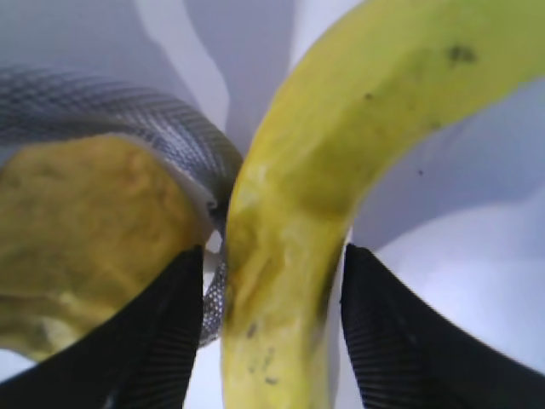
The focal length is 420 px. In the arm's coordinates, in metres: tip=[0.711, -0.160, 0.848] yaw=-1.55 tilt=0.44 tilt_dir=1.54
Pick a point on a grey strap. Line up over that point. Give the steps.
Grey strap: pixel (171, 137)
Going straight down, the gripper lands at: (270, 276)
Error right in the image ≈ -0.039 m
Error up in the image ≈ 0.033 m
Image right, in the arm's axes = (cos(yaw), sin(yaw)) = (cos(-1.55), sin(-1.55)) = (0.021, -1.000)
Image up, in the arm's axes = (-sin(yaw), cos(yaw)) = (1.000, 0.021)
Move = error right · image right + error up · image up = -0.039 · (0.021, -1.000) + 0.033 · (1.000, 0.021) = (0.032, 0.040) m
New position = tip + move = (0.711, -0.160) + (0.032, 0.040) = (0.743, -0.120) m
Length of the move = √(0.032² + 0.040²) = 0.051 m
Lined up before the move (within 0.02 m)? 0.051 ≥ 0.02, so no
